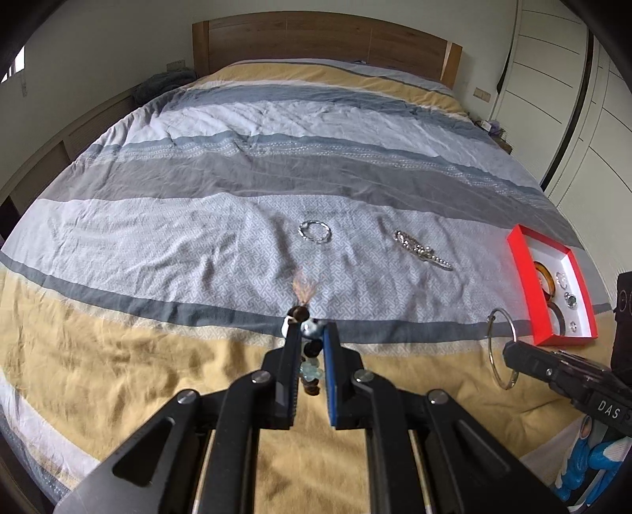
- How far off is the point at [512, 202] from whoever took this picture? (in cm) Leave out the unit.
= 42.3
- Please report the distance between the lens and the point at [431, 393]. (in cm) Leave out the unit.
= 6.7
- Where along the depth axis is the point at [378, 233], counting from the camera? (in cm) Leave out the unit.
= 30.6
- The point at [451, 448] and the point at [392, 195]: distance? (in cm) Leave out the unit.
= 36.8
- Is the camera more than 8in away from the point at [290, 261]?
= Yes
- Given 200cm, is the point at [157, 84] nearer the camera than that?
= Yes
